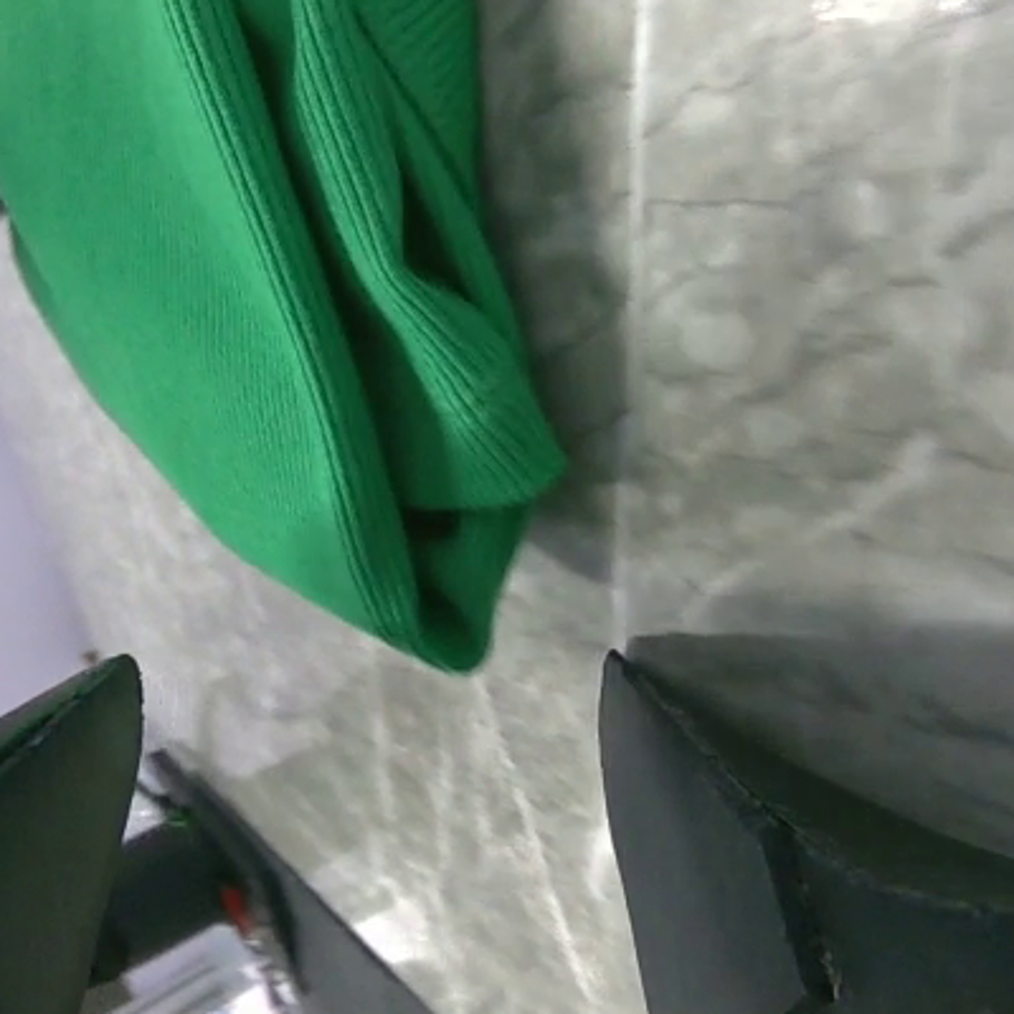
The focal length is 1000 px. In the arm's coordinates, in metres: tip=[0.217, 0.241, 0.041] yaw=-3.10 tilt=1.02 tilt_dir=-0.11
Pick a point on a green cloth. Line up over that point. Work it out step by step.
Green cloth: at (234, 140)
Going straight down, the gripper lands at: (541, 603)
Gap right in the image ≈ -0.024 m
Gap up in the image ≈ 0.073 m
Image right, in the arm's axes = (cos(yaw), sin(yaw)) = (cos(-3.10), sin(-3.10)) = (-0.999, -0.042)
Image up, in the arm's axes = (-sin(yaw), cos(yaw)) = (0.042, -0.999)
Move = gap right · image right + gap up · image up = -0.024 · (-0.999, -0.042) + 0.073 · (0.042, -0.999) = (0.027, -0.072) m
Target = tip + move = (0.217, 0.241) + (0.027, -0.072) = (0.244, 0.169) m
Distance to move = √(0.027² + (-0.072)²) = 0.077 m
Already lined up (within 0.02 m)? 0.077 ≥ 0.02, so no
